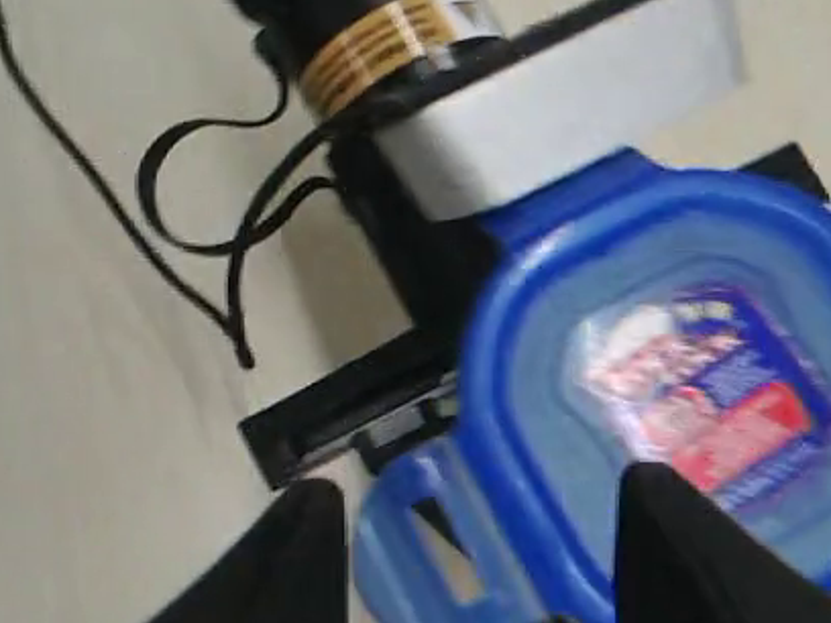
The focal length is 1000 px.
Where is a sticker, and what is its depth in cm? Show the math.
Pixel: (699, 385)
Edges: (625, 313), (793, 480)
Size in pixels = √((793 − 625)² + (480 − 313)²) = 237 px
True size ≈ 4.4 cm
Depth = focal length × true size / size in pixels = 1000 × 4.4 / 237 = 18.6 cm
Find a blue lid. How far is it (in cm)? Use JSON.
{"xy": [699, 320], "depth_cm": 20.0}
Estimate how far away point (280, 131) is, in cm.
42.9
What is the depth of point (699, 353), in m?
0.198
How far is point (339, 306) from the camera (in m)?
0.397
